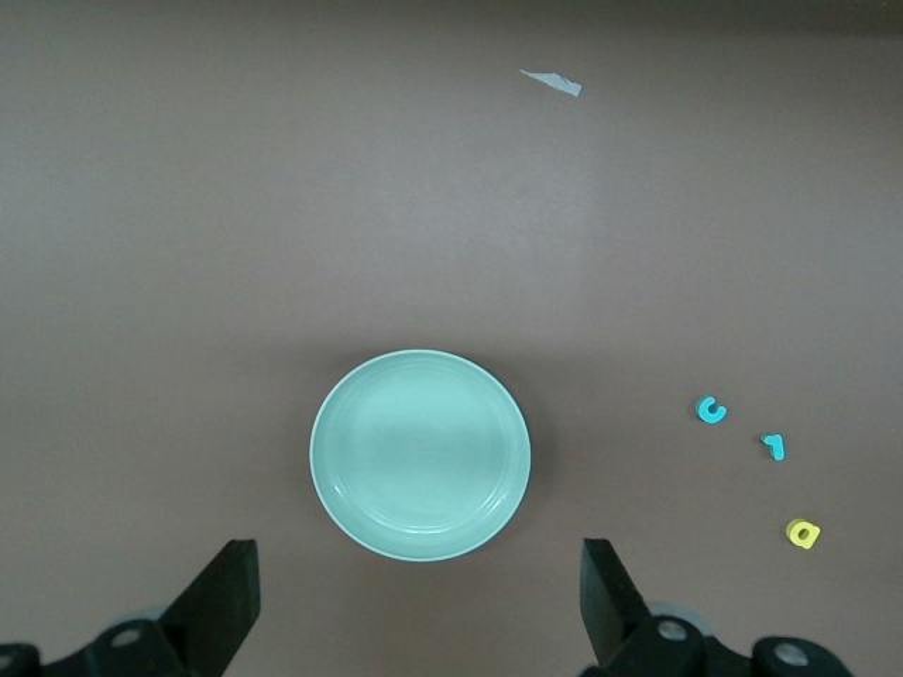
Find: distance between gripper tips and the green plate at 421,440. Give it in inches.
Around 13.7 in.
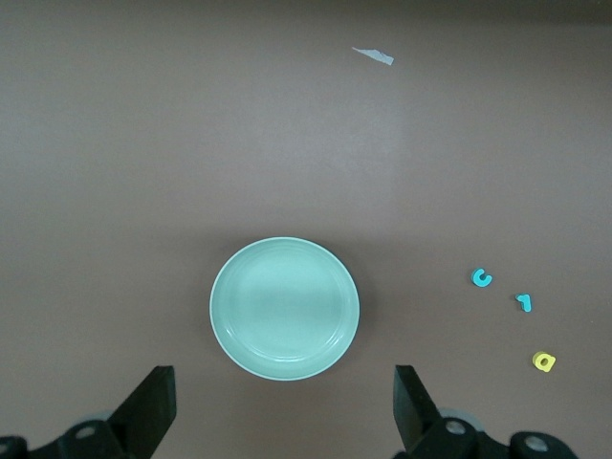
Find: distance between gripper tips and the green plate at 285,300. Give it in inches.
Around 13.7 in.
